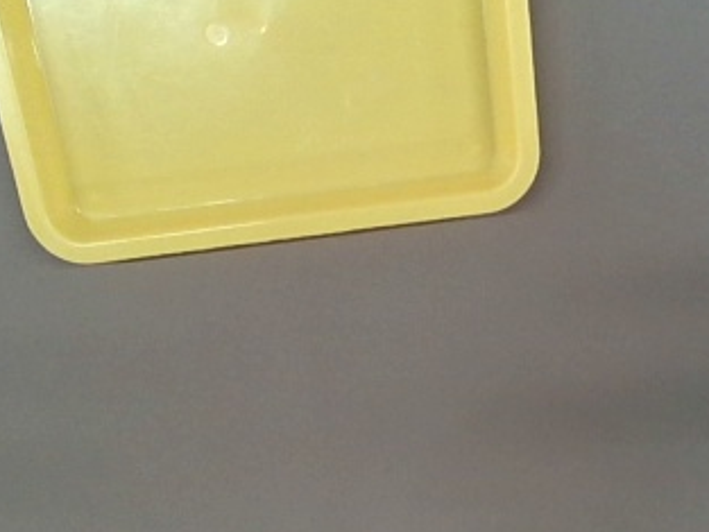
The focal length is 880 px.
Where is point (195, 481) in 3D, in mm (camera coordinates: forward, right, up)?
(649, -117, -160)

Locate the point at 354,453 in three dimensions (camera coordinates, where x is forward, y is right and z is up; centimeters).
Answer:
(64.0, 0.0, -13.9)

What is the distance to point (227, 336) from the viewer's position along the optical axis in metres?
0.625

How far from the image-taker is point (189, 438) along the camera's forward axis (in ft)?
2.106

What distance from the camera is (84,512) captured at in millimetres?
658

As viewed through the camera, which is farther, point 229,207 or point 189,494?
point 189,494

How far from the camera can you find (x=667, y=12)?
56.8 cm

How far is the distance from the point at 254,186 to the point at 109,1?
0.479ft

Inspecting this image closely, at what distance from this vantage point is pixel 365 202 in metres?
0.585

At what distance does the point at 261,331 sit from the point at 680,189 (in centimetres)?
30.6

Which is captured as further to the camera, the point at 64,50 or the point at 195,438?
the point at 195,438

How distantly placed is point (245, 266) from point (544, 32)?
0.828 feet

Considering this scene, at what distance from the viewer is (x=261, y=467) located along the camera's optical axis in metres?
0.645

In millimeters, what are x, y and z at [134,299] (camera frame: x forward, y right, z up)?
(622, -152, -25)

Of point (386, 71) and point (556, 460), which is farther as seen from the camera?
point (556, 460)

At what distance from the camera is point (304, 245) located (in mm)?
609

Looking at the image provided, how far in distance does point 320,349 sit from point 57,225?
0.193 metres

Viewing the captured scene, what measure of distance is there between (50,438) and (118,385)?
67mm

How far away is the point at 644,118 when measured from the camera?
1.909 feet

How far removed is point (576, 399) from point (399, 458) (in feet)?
0.448

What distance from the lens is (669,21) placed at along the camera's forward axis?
0.569 metres
